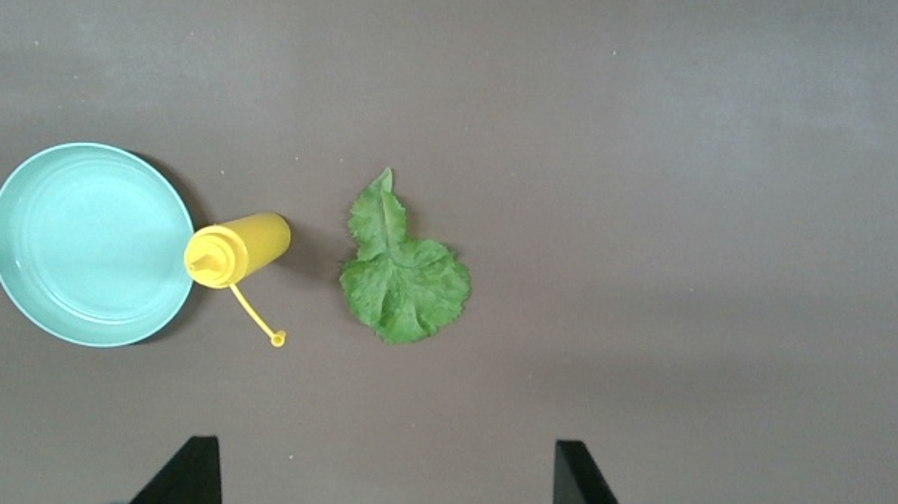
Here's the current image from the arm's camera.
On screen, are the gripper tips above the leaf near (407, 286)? no
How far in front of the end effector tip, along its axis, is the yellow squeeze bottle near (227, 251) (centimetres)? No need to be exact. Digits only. 26
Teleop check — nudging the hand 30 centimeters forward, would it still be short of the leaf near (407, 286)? yes
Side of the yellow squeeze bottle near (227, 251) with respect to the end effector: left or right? left
